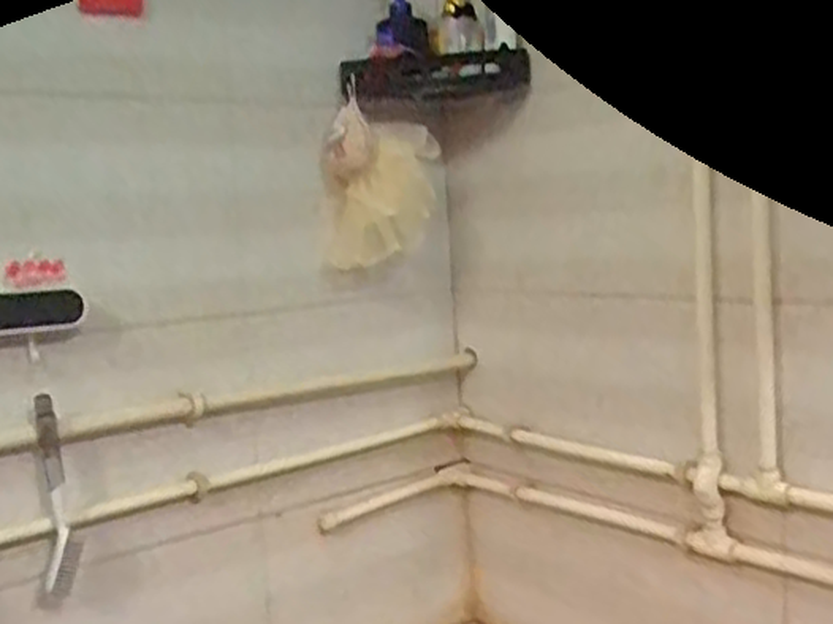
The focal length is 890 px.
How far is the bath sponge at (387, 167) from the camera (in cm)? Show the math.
Opposite edges: (353, 86), (334, 267)
True size across the line of sight ≈ 26.5 cm
Apparent size = √((353 - 334)² + (267 - 86)²) = 182 px
Distance from the camera = focal length · true size / apparent size = 890 · 26.5 / 182 = 129.6 cm
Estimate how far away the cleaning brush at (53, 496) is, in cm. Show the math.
Opposite edges: (46, 392), (59, 602)
True size across the line of sight ≈ 25.3 cm
Apparent size = √((59 - 46)² + (602 - 392)²) = 210 px
Distance from the camera = focal length · true size / apparent size = 890 · 25.3 / 210 = 107.2 cm
